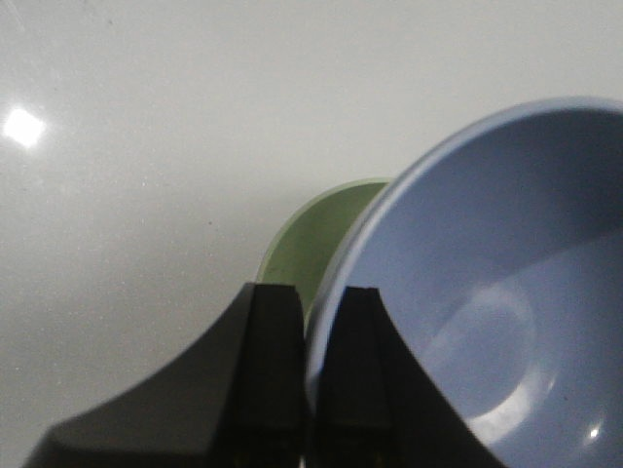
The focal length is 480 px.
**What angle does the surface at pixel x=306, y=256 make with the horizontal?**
53°

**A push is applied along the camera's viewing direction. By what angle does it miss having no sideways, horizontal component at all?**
13°

